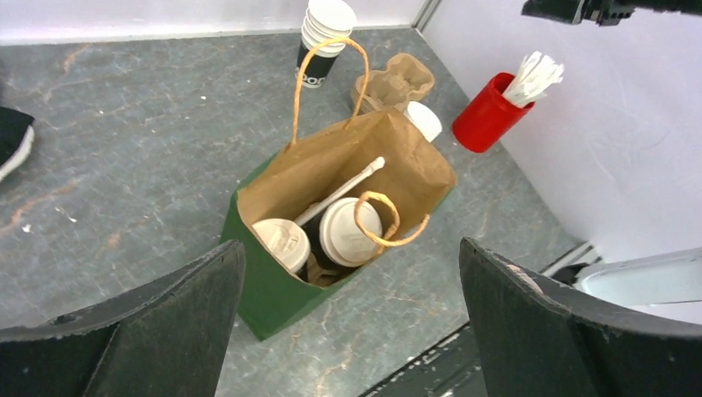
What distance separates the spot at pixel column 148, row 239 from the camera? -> Approximately 51.6 cm.
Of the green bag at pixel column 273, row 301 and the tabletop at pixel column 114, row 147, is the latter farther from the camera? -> Yep.
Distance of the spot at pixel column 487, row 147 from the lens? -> Approximately 85.6 cm.
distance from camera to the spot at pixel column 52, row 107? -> Approximately 55.6 cm.
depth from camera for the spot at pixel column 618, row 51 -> Approximately 70.7 cm.
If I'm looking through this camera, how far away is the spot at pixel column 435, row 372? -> Approximately 56.9 cm.
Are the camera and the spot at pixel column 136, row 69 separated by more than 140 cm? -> Nope.
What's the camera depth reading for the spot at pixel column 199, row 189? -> Approximately 57.7 cm.
